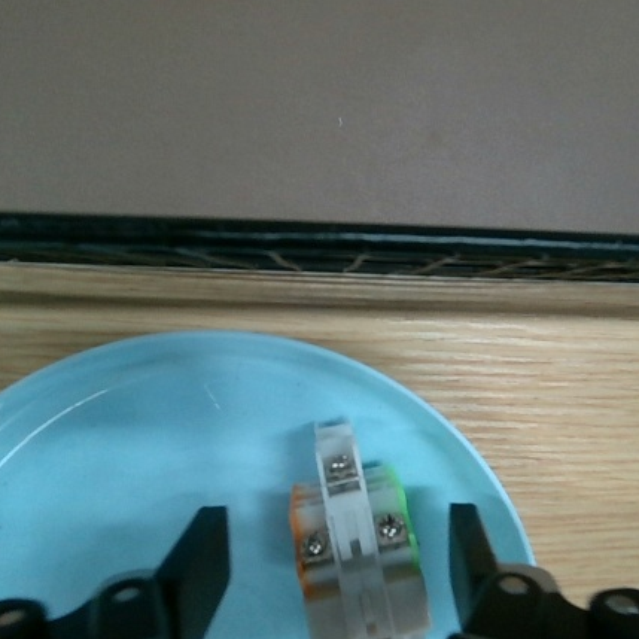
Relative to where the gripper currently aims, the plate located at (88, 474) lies 73 millimeters to the left and 15 millimeters up.
